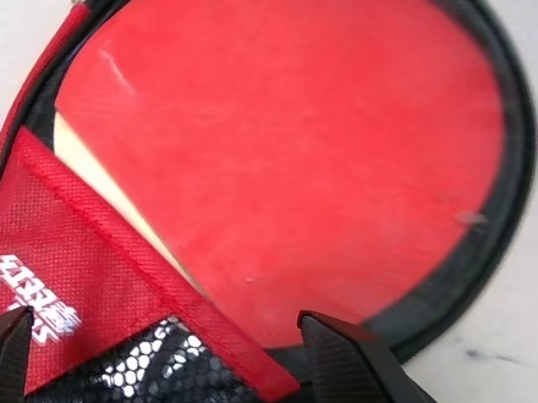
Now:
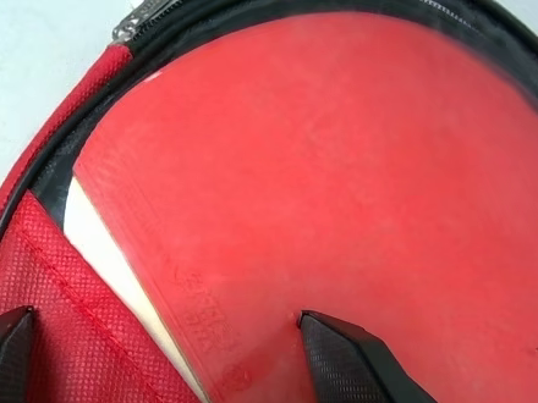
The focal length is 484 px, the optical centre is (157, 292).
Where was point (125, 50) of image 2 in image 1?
[84, 7]
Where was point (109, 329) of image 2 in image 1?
[95, 220]
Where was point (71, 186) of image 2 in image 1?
[56, 121]
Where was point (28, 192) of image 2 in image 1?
[22, 127]
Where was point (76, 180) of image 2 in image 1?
[59, 116]
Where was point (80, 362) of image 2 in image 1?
[78, 250]
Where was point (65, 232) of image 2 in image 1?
[55, 156]
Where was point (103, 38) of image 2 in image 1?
[67, 4]
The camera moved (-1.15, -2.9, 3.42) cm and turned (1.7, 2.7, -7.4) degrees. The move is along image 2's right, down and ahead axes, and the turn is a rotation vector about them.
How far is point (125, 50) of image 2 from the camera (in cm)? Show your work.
In image 1: (84, 7)
Lens distortion: small
Corrected for the turn = (84, 7) rotated by (-1.7, -2.7, 7.4) degrees = (98, 16)
Parallax in y = 16 − 50 = -34 px
Pixels from centre = 16 − 292 = -276 px
Depth = (focal length × move down − pixels from centre × move ahead) / parallax = (484 × (-2.9) − (-276) × 3.42) / (-34) = (-1403.6 − (-943.92)) / (-34) = -459.68 / (-34) = 13.5 cm
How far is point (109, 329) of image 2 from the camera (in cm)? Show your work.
In image 1: (95, 220)
Lens distortion: small
Corrected for the turn = (95, 220) rotated by (-1.7, -2.7, 7.4) degrees = (81, 225)
Parallax in y = 225 − 329 = -104 px
Pixels from centre = 225 − 292 = -67 px
Depth = (focal length × move down − pixels from centre × move ahead) / parallax = (484 × (-2.9) − (-67) × 3.42) / (-104) = (-1403.6 − (-229.14)) / (-104) = -1174.46 / (-104) = 11.3 cm
